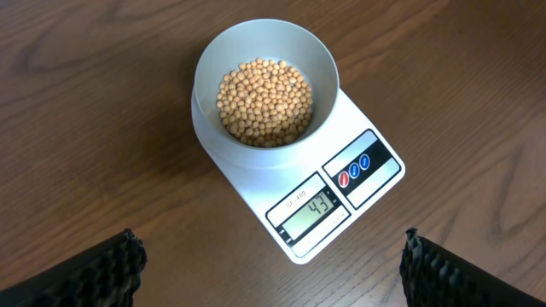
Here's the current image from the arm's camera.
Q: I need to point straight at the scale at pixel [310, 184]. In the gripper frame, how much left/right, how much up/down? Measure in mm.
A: The alignment correction needed for the scale at pixel [310, 184] in the gripper's own frame is 35 millimeters to the right and 75 millimeters down.
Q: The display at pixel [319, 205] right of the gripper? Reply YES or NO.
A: YES.
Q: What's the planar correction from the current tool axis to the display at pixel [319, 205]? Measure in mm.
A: Go 44 millimeters to the right and 92 millimeters down.
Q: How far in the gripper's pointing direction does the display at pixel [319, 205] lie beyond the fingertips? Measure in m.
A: 0.15 meters more.
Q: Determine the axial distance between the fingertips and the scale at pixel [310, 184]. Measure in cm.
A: The scale at pixel [310, 184]: 16 centimeters.
